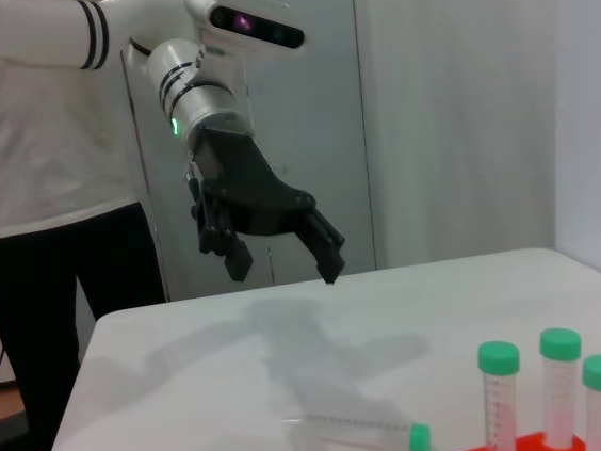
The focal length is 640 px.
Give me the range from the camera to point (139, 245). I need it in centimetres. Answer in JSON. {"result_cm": 129}
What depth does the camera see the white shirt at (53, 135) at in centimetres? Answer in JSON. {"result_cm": 112}
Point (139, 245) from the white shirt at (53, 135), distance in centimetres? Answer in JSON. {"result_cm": 28}
